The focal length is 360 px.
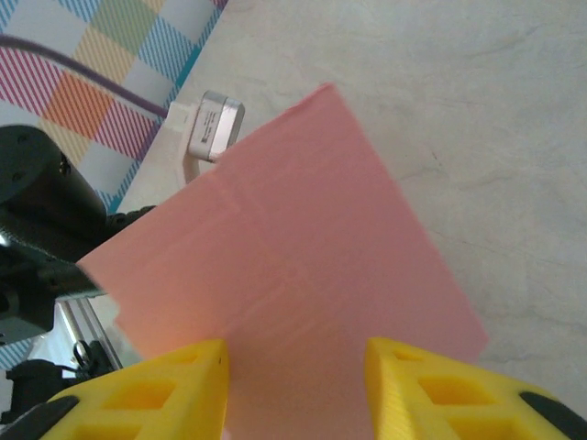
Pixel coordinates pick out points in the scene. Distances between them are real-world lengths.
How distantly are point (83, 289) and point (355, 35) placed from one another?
0.413 meters

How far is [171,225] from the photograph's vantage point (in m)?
0.092

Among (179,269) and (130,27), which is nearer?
(179,269)

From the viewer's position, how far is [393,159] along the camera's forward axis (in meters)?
0.369

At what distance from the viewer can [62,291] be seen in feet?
0.776

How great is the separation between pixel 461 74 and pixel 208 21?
1.841 feet

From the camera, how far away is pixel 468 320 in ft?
0.384

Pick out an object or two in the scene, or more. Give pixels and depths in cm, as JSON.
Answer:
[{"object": "flat pink panel", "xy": [293, 266], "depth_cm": 9.9}]

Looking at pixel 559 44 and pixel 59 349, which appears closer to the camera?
pixel 559 44

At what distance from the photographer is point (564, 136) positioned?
0.929 ft

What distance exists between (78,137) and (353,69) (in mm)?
512

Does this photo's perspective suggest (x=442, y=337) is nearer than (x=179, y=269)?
No

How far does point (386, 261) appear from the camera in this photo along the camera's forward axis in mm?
108

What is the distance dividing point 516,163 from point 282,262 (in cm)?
28.3

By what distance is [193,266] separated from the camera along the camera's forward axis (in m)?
0.093

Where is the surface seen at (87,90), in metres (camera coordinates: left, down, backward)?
(0.357, -0.232, -0.632)

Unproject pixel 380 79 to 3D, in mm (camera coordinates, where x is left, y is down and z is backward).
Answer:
(-103, -161, -407)

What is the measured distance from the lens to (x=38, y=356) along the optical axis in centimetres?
71.9
